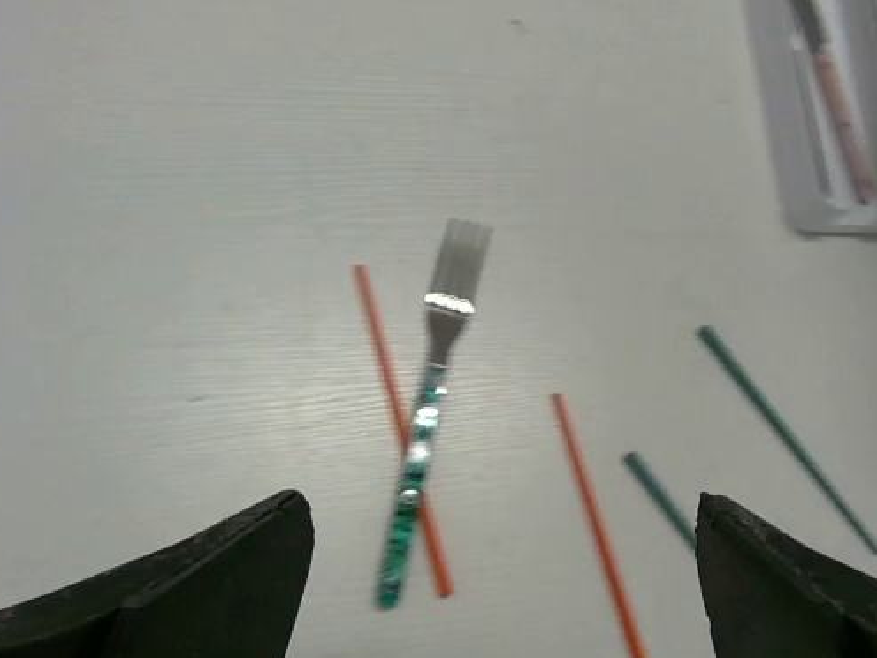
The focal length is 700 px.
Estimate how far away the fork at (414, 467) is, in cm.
39.3
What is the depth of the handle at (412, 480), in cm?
37.5
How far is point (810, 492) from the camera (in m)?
0.44
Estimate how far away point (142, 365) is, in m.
0.35
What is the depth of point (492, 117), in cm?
42.4
